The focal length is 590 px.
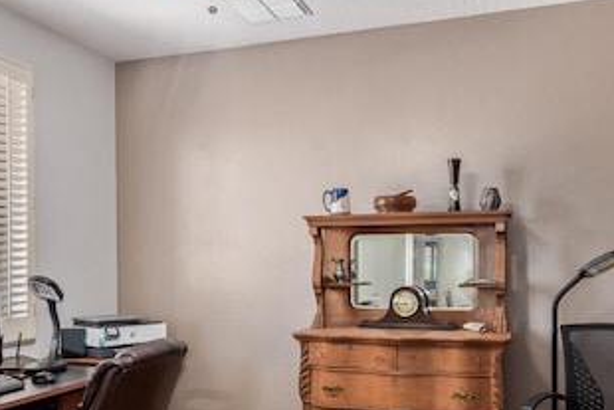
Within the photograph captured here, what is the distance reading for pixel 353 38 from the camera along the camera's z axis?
3.90 m

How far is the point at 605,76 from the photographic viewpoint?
3332 mm

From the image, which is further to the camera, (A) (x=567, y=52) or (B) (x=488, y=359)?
(A) (x=567, y=52)

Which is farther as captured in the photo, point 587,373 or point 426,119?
point 426,119

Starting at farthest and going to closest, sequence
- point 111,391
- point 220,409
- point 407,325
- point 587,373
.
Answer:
point 220,409 > point 407,325 > point 587,373 > point 111,391

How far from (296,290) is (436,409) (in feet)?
4.25

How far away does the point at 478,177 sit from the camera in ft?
11.6

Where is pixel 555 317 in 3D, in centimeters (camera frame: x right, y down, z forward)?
(136, 62, 310)

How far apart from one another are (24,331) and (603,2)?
3802 millimetres

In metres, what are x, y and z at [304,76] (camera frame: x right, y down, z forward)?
(-0.01, -0.82, 4.00)

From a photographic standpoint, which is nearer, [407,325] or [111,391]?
[111,391]

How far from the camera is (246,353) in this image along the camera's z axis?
3.95m

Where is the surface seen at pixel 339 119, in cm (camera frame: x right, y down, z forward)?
(22, -53, 388)

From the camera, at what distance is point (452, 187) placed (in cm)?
342

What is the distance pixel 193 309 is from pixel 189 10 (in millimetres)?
1931

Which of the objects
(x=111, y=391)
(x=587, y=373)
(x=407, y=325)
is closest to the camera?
(x=111, y=391)

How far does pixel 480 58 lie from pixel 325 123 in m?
1.03

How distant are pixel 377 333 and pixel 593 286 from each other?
128 centimetres

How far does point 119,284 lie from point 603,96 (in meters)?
3.43

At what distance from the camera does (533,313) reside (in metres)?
3.31

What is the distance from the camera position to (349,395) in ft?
10.1

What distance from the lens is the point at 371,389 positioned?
3.04 meters

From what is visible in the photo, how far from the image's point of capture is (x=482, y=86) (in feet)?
11.7
